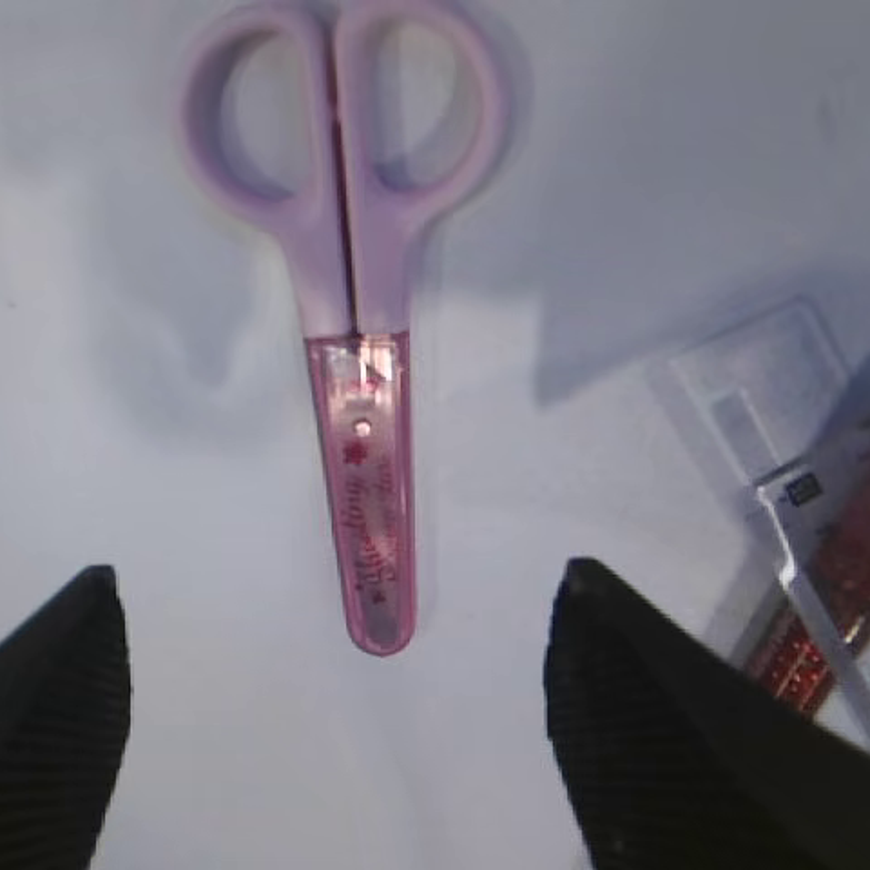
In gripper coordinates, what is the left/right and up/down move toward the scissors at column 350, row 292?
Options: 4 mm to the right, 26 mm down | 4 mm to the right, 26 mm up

4 mm to the right, 26 mm up

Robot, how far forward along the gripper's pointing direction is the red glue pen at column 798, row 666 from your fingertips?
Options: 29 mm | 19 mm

29 mm

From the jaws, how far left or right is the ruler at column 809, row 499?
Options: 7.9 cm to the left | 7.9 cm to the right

7.9 cm to the right

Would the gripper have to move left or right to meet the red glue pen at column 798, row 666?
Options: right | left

right

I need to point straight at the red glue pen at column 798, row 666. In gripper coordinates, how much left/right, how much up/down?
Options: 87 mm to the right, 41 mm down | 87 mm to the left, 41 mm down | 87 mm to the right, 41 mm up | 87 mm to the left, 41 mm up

87 mm to the right, 41 mm down

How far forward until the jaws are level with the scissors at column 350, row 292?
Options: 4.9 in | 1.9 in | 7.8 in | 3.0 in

1.9 in

